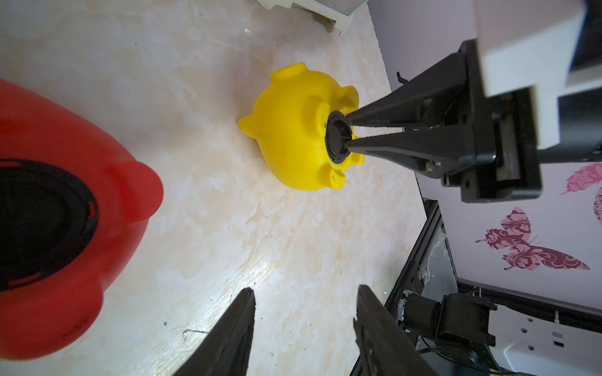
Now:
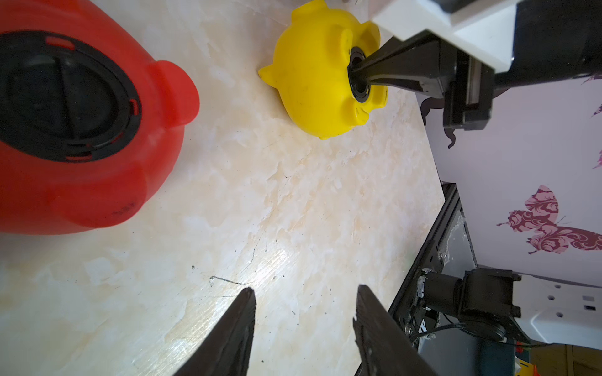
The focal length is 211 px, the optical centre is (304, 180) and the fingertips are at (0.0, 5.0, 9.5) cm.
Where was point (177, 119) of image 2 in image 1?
[139, 215]
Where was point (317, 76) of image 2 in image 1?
[294, 145]
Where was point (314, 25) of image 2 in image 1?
[291, 93]
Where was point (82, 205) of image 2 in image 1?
[29, 332]
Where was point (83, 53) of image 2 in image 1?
[31, 169]
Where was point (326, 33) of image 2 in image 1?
[303, 106]
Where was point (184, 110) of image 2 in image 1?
[146, 205]
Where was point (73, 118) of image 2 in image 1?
[18, 241]
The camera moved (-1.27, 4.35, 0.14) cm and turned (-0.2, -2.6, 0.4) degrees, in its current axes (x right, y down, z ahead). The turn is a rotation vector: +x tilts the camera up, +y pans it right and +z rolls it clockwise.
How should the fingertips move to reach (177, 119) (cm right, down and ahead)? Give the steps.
Same point in image 1: (139, 215)
Lens distortion: small
Without the rotation = (139, 215) rotated by (0.2, 2.6, -0.4) degrees = (154, 214)
Parallax in y = 214 - 119 = 95 px
Pixels from centre = 214 - 180 = 34 px
Depth = (focal length * move down - pixels from centre * move ahead) / parallax = (211 * 4.35 - 34 * 0.14) / 95 = (917.85 - 4.76) / 95 = 913.09 / 95 = 9.6 cm
Right of the camera ≈ -5.8 cm
Down from the camera ≈ -2.6 cm
Offset = (right, down, depth) - fingertips = (-5.8, -2.6, 9.6) - (0.0, 5.0, 9.5) = (-5.8, -7.6, 0.1) cm
Between the fingers? no
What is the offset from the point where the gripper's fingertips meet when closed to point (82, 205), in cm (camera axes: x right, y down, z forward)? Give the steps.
Same point in image 1: (29, 332)
Lens distortion: small
Without the rotation = (29, 332) rotated by (0.2, 2.6, -0.4) degrees = (55, 324)
Parallax in y = 324 - 205 = 119 px
Pixels from centre = 324 - 180 = 144 px
Depth = (focal length * move down - pixels from centre * move ahead) / parallax = (211 * 4.35 - 144 * 0.14) / 119 = (917.85 - 20.16) / 119 = 897.69 / 119 = 7.5 cm
Right of the camera = (x - centre x) * depth / focal length = (82 - 304) * 7.5 / 211 = -7.9 cm
Down from the camera = (y - centre y) * depth / focal length = (205 - 180) * 7.5 / 211 = 0.9 cm
Offset = (right, down, depth) - fingertips = (-7.9, 0.9, 7.5) - (0.0, 5.0, 9.5) = (-7.9, -4.1, -2.0) cm
Between the fingers? no
